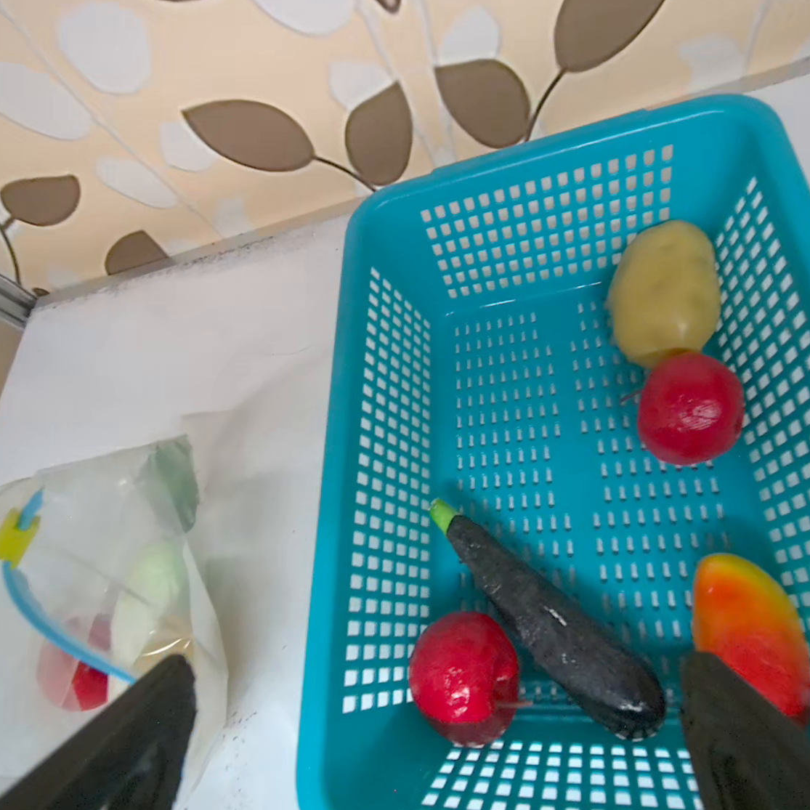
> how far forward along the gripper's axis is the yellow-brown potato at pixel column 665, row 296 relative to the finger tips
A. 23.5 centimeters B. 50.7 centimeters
A
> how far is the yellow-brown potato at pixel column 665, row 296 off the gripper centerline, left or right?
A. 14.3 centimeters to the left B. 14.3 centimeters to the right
B
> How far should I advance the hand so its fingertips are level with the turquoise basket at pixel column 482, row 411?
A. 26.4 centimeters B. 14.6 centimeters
A
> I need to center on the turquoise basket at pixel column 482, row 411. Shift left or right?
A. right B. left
A
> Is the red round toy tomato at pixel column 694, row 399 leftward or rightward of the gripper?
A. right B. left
A
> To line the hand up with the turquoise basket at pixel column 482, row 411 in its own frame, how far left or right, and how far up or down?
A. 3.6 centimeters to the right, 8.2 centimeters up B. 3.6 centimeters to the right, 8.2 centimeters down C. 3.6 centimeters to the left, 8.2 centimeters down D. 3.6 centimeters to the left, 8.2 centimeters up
B
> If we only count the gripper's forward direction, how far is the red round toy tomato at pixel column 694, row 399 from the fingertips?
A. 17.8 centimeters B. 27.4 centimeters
A
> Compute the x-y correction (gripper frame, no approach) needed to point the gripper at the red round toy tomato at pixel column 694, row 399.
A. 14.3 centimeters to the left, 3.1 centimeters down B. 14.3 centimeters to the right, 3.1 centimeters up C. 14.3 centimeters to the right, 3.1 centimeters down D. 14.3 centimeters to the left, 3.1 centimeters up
C
